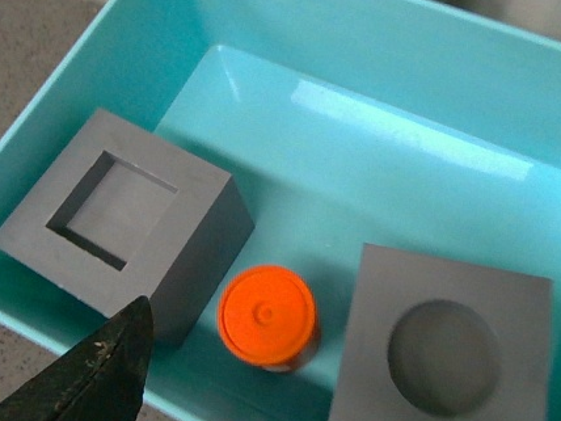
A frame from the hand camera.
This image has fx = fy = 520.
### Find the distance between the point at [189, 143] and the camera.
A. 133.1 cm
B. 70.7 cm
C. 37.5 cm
C

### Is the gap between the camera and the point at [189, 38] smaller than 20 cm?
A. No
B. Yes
A

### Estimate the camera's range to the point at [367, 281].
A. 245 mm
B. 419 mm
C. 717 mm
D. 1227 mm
A

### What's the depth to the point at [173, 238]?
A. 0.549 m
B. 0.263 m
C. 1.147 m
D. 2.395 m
B

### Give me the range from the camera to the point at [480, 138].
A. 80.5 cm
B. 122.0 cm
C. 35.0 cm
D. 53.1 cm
C

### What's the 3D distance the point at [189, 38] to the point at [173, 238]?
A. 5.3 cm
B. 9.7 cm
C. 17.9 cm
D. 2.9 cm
C

